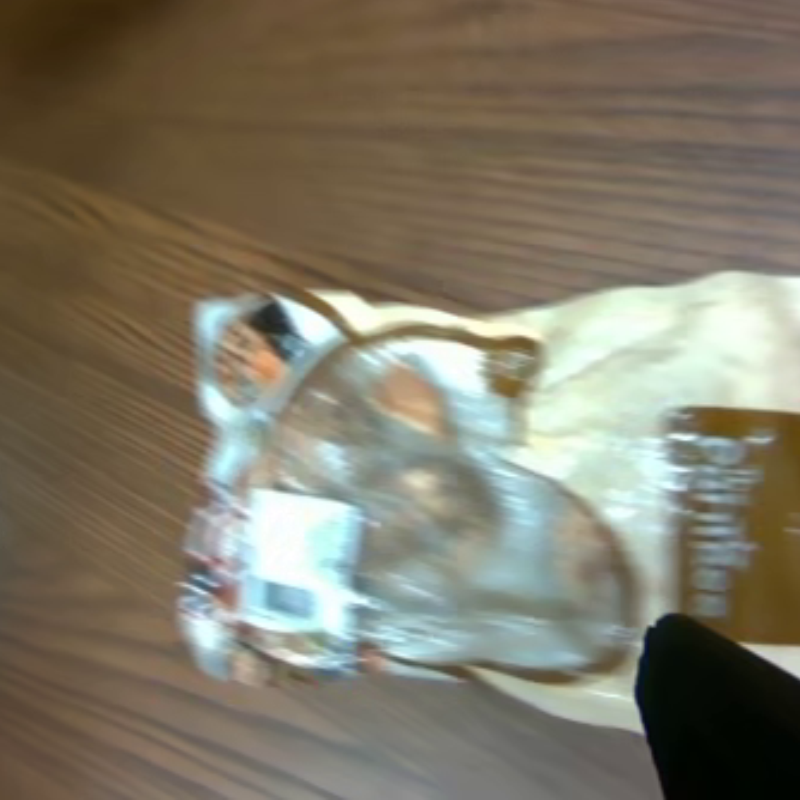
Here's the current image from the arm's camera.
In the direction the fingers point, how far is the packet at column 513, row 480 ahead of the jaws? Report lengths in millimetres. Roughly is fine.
162 mm.
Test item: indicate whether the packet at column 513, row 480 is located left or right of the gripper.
Right.
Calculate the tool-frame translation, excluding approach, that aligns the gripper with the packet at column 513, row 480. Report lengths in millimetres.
Right 75 mm / down 80 mm.
